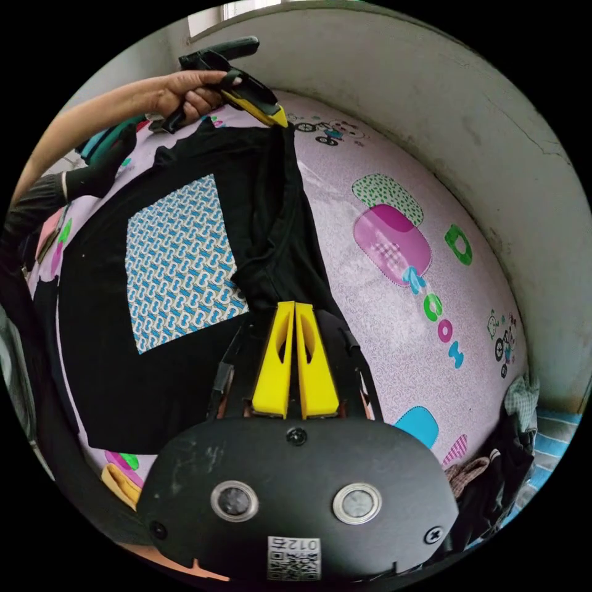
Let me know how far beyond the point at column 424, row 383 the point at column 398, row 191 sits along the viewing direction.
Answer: 59 mm
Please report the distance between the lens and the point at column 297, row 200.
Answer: 245 mm
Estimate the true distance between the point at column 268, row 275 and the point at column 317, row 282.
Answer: 65 mm
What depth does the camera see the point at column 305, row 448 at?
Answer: 41 mm
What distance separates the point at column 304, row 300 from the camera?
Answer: 223 mm
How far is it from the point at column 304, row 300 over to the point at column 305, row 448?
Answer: 188 mm
